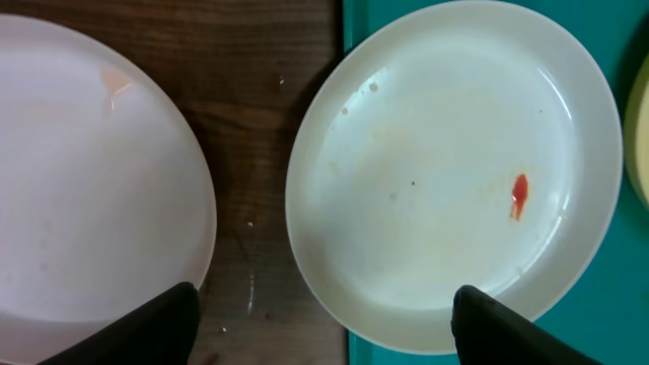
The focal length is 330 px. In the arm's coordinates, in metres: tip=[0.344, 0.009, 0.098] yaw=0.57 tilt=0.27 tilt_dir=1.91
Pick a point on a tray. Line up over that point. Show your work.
Tray: pixel (598, 318)
Where the gripper would land: (313, 215)
Offset right in the picture ≈ 0.201 m
Offset up in the picture ≈ -0.083 m
Picture right, in the arm's axes = (cos(yaw), sin(yaw)) = (cos(0.57), sin(0.57)) = (0.842, 0.540)
Picture up, in the arm's axes = (-sin(yaw), cos(yaw)) = (-0.540, 0.842)
Move = offset right · picture right + offset up · picture up = 0.201 · (0.842, 0.540) + (-0.083) · (-0.540, 0.842) = (0.214, 0.039) m
Goal = tip + move = (0.344, 0.009) + (0.214, 0.039) = (0.558, 0.048) m
Length of the move = √(0.214² + 0.039²) = 0.218 m
Lined up before moving (within 0.02 m)? 0.218 ≥ 0.02, so no
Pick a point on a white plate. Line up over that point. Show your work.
White plate: pixel (464, 105)
Where the gripper would land: (313, 215)
Offset right in the picture ≈ 0.083 m
Offset up in the picture ≈ 0.059 m
Picture right, in the arm's axes = (cos(yaw), sin(yaw)) = (cos(0.57), sin(0.57)) = (0.842, 0.540)
Picture up, in the arm's axes = (-sin(yaw), cos(yaw)) = (-0.540, 0.842)
Move = offset right · picture right + offset up · picture up = 0.083 · (0.842, 0.540) + 0.059 · (-0.540, 0.842) = (0.038, 0.094) m
Goal = tip + move = (0.344, 0.009) + (0.038, 0.094) = (0.382, 0.103) m
Length of the move = √(0.038² + 0.094²) = 0.101 m
Lined up before moving (within 0.02 m)? 0.101 ≥ 0.02, so no
